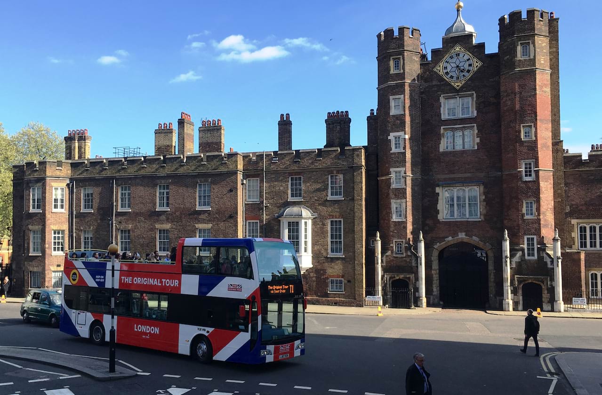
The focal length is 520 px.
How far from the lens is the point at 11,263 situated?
141ft

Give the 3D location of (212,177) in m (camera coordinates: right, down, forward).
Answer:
(-6.35, -1.40, 37.41)

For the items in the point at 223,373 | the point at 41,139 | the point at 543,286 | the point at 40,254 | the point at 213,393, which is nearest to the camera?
the point at 213,393

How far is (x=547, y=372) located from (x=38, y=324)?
23.1m

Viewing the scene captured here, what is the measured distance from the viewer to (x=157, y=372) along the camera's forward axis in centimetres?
1545

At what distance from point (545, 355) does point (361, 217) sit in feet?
56.7

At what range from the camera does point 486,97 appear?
3447 cm

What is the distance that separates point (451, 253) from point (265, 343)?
2280 centimetres

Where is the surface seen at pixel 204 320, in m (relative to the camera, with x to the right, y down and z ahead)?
(-3.07, 3.92, 16.59)

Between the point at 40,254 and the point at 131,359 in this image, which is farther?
the point at 40,254

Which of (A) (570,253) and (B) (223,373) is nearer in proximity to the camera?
(B) (223,373)

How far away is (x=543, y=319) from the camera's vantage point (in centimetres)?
2858

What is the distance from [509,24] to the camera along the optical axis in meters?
33.4

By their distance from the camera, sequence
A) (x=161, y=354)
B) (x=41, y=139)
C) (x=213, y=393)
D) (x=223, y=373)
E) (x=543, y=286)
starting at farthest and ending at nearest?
(x=41, y=139) > (x=543, y=286) > (x=161, y=354) > (x=223, y=373) > (x=213, y=393)

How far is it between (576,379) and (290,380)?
8082 millimetres

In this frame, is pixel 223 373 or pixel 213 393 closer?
pixel 213 393

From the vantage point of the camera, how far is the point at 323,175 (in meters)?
35.8

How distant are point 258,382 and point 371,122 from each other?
86.8 ft

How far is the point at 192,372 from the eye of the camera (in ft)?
50.5

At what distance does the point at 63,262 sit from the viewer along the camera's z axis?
40.3m

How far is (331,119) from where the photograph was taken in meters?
38.8

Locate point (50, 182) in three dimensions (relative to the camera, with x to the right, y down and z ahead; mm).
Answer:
(-19190, -1136, 39938)

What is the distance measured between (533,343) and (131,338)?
15.8 m
